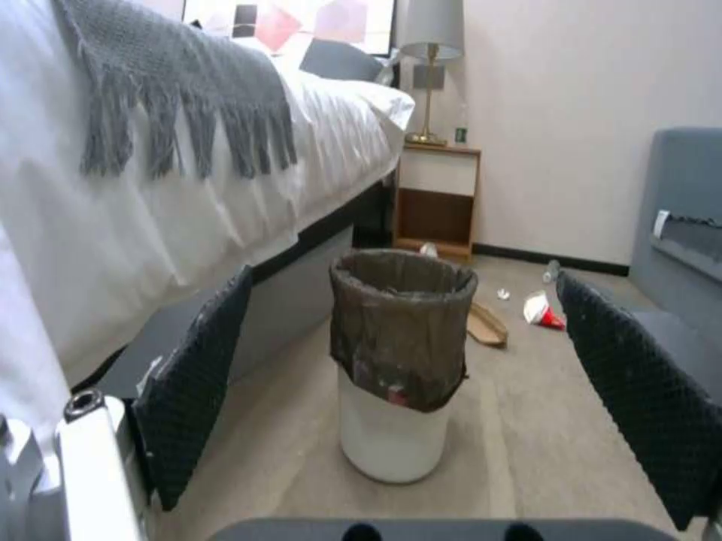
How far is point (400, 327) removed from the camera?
1.721 ft

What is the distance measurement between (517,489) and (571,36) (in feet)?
5.519

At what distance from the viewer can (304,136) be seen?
0.796 metres

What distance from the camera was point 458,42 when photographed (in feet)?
5.507

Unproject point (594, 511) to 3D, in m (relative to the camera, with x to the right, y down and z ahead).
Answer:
(0.383, 0.292, 0.594)

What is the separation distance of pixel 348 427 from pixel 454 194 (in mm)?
1260

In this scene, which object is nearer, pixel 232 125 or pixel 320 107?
pixel 232 125

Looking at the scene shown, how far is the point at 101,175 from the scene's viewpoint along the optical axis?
362 mm

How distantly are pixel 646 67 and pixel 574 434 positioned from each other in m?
1.534

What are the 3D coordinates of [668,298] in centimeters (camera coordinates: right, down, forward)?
(120.8, 7.4, 142.0)

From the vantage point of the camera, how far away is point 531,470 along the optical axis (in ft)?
2.160

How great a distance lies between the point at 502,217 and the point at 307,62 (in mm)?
1142

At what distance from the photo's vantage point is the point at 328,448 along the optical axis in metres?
0.661

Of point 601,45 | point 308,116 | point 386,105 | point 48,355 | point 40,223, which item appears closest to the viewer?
point 48,355

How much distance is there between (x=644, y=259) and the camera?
5.416ft

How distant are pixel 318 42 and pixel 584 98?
4.229ft

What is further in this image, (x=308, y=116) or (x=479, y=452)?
(x=308, y=116)

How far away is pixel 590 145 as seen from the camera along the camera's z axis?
174.9 centimetres

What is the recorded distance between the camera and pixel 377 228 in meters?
1.917

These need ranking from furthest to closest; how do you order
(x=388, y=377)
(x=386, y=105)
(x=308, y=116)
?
(x=386, y=105)
(x=308, y=116)
(x=388, y=377)

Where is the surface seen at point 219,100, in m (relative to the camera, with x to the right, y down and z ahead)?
(-0.204, -0.190, 0.534)

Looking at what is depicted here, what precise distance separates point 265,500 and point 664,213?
1706mm

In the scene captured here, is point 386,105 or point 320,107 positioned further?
point 386,105
